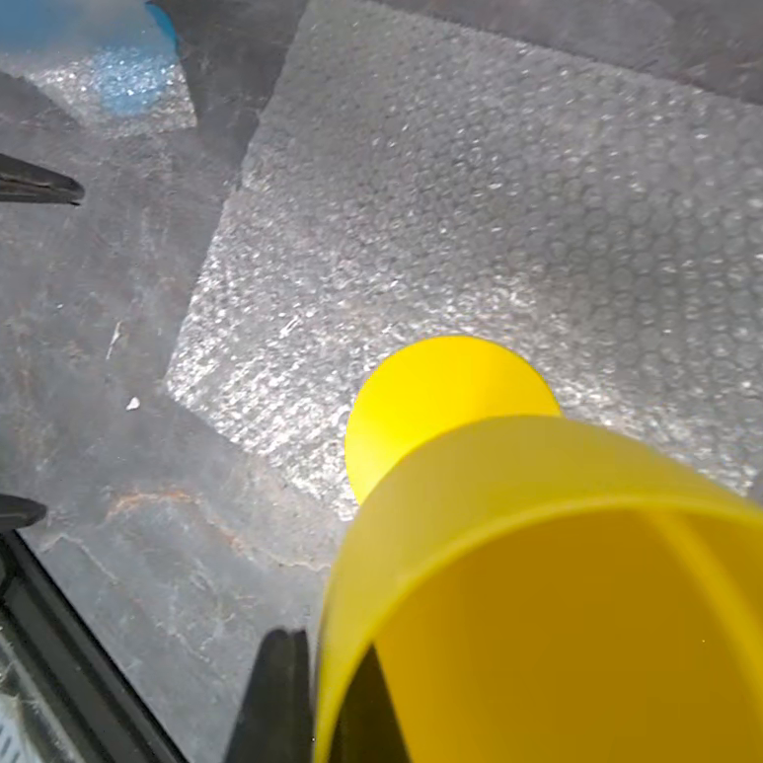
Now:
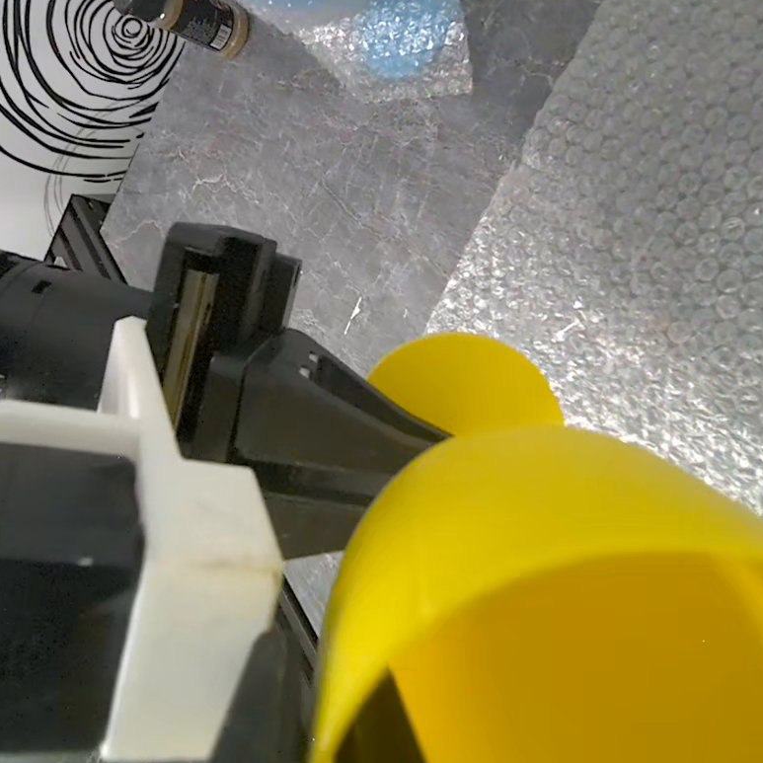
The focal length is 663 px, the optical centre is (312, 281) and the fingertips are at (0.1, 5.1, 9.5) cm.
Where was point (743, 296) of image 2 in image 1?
[408, 280]
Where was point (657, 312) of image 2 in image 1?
[353, 301]
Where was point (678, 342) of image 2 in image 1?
[369, 323]
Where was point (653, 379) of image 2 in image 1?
[355, 356]
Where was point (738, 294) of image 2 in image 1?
[405, 279]
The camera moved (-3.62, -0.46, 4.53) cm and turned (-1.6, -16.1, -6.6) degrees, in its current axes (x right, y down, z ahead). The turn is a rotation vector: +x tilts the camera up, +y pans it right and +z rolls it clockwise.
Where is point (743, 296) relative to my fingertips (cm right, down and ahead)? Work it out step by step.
Same point in image 1: (408, 280)
Lens distortion: small
Without the rotation = (408, 280) rotated by (1.6, 16.1, 6.6) degrees = (612, 284)
Shift in x = 612 - 743 = -131 px
Pixels from centre = 612 - 312 = 300 px
Depth = (focal length * move right - pixels from centre * move ahead) / shift = (663 * (-3.62) - 300 * 4.53) / (-131) = (-2400.06 - 1359) / (-131) = -3759.06 / (-131) = 28.7 cm
Right of the camera = (x - centre x) * depth / focal length = (743 - 312) * 28.7 / 663 = 18.7 cm
Down from the camera = (y - centre y) * depth / focal length = (296 - 281) * 28.7 / 663 = 0.6 cm
Offset = (right, down, depth) - fingertips = (18.7, 0.6, 28.7) - (0.1, 5.1, 9.5) = (18.6, -4.5, 19.2) cm
Is that point where the fingertips would close? no
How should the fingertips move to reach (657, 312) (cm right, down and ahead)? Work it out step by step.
Same point in image 1: (353, 301)
Lens distortion: small
Without the rotation = (353, 301) rotated by (1.6, 16.1, 6.6) degrees = (546, 299)
Shift in x = 546 - 657 = -111 px
Pixels from centre = 546 - 312 = 234 px
Depth = (focal length * move right - pixels from centre * move ahead) / shift = (663 * (-3.62) - 234 * 4.53) / (-111) = (-2400.06 - 1060.02) / (-111) = -3460.08 / (-111) = 31.2 cm
Right of the camera ~ 16.3 cm
Down from the camera ~ 1.3 cm
Offset = (right, down, depth) - fingertips = (16.3, 1.3, 31.2) - (0.1, 5.1, 9.5) = (16.2, -3.8, 21.7) cm
Is that point where the fingertips would close? no
